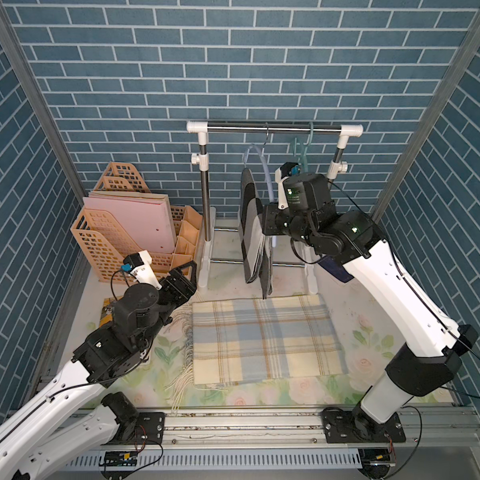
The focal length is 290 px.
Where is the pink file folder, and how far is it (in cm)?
(148, 225), 92.3 cm
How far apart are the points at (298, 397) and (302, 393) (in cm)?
1.6
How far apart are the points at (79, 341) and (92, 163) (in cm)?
61.0
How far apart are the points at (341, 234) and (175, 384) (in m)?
0.636
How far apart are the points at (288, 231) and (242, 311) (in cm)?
44.9
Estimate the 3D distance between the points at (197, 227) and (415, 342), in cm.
82.0
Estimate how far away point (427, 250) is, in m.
0.962
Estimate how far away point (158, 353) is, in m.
0.877
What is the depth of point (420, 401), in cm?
80.0
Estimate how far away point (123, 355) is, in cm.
48.6
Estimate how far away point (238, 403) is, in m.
0.792
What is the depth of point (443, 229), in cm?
88.0
